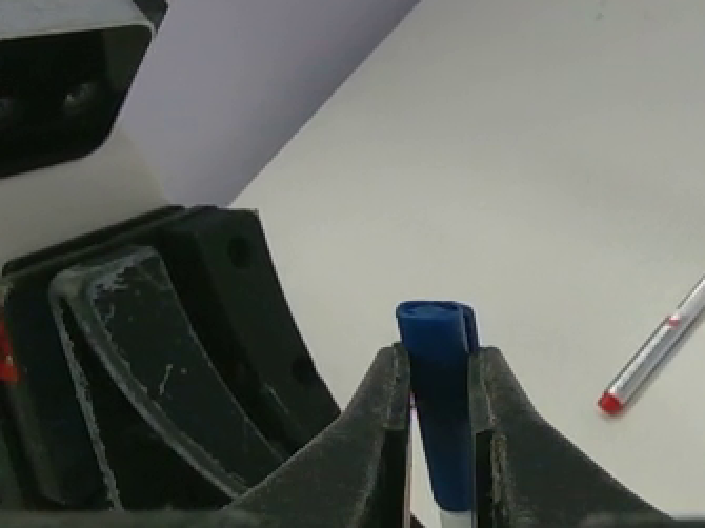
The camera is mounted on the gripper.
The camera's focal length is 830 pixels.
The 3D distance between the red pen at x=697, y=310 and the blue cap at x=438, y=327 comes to 279 mm.
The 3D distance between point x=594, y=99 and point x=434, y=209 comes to 128 mm.
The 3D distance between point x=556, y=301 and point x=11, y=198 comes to 322 mm.
